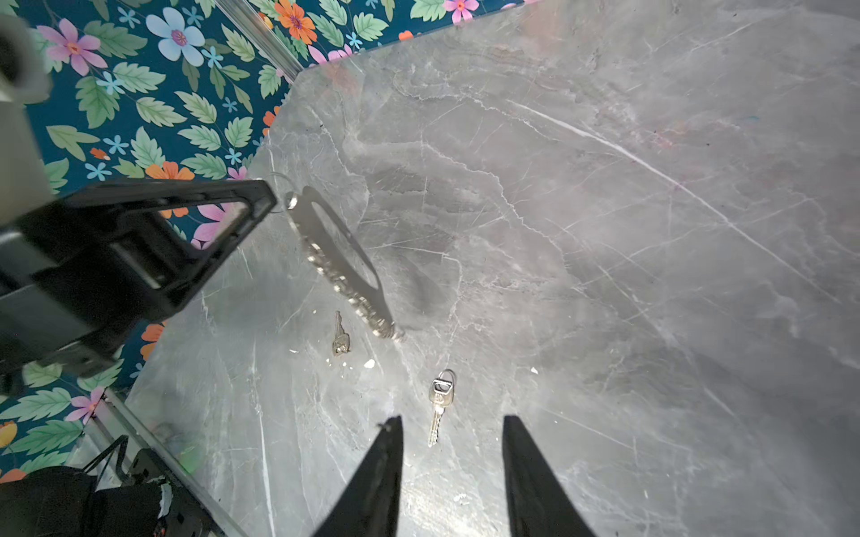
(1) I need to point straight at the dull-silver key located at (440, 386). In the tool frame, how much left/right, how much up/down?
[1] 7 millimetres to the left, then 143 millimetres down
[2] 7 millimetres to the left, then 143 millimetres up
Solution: [1] 7 millimetres to the left, then 143 millimetres down
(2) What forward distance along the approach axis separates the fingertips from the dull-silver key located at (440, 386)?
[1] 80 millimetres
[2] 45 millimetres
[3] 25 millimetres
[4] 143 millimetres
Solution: [4] 143 millimetres
